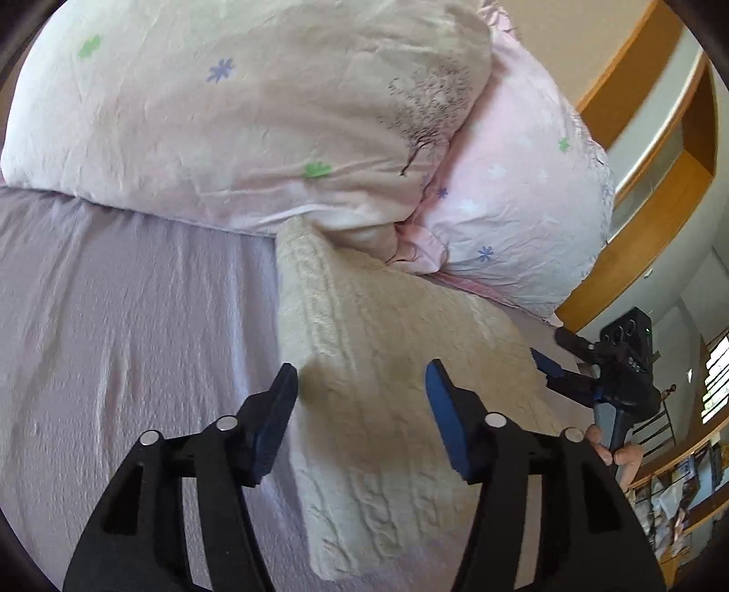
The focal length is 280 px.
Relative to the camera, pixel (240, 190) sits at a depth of 19cm.
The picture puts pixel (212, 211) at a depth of 20cm.
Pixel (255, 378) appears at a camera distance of 16cm.
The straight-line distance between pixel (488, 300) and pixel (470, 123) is 28cm.
